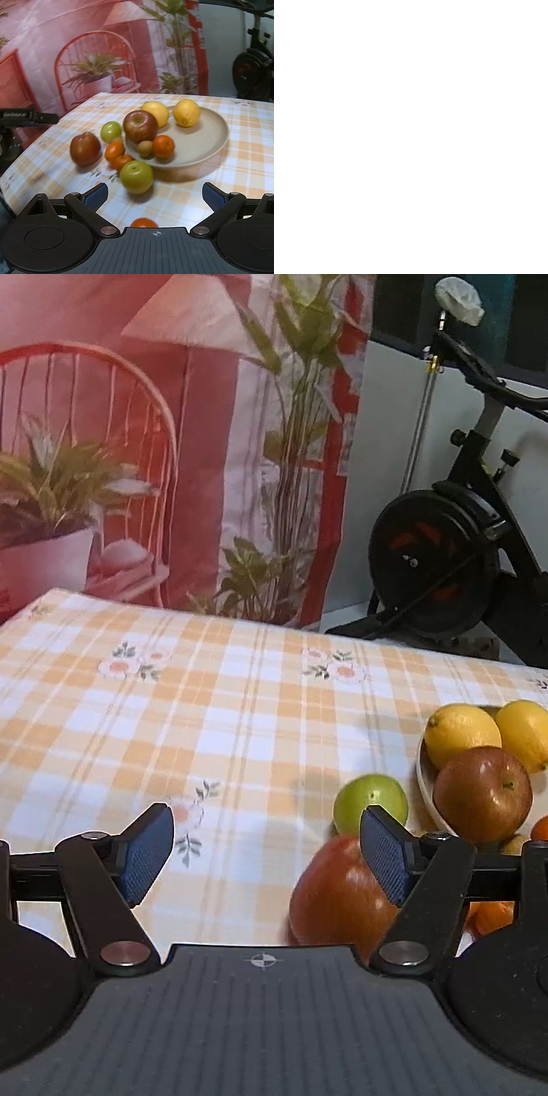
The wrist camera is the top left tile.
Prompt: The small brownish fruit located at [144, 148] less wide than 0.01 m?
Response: No

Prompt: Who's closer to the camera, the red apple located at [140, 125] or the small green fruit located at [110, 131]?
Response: The red apple

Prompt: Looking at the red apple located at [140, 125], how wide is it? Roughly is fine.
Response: Approx. 0.06 m

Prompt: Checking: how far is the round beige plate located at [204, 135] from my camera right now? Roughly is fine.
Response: Approx. 0.29 m

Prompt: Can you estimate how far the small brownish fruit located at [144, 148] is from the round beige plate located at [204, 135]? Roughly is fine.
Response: Approx. 0.12 m

